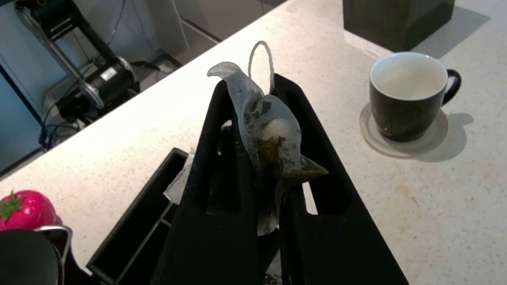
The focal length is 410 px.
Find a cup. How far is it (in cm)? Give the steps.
Position in the image: (410, 89)
Edge pixels: (377, 125), (432, 58)
Apparent span = √((432 − 377)² + (125 − 58)²) = 87 px
Physical span ≈ 10.6 cm
Depth = focal length × physical span ÷ apparent span = 410 × 10.6 ÷ 87 = 50.0 cm
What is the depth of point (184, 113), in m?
0.676
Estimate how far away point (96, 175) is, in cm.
62.6
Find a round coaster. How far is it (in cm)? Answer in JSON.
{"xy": [388, 147], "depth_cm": 54.8}
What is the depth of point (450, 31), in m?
0.671
